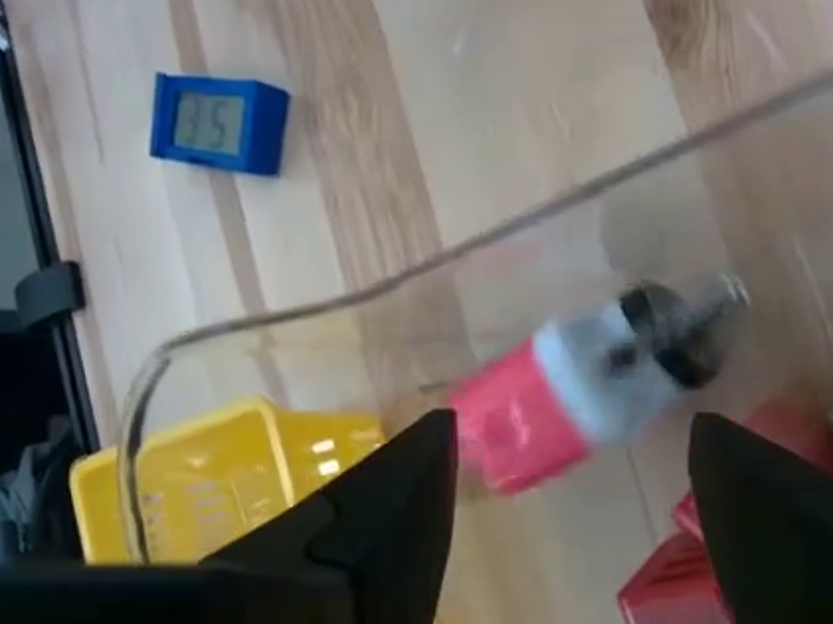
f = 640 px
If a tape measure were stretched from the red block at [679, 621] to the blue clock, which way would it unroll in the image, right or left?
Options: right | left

left

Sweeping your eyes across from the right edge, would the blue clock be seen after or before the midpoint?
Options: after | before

after

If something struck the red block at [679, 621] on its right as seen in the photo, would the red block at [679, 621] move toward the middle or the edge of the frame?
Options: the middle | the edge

the middle

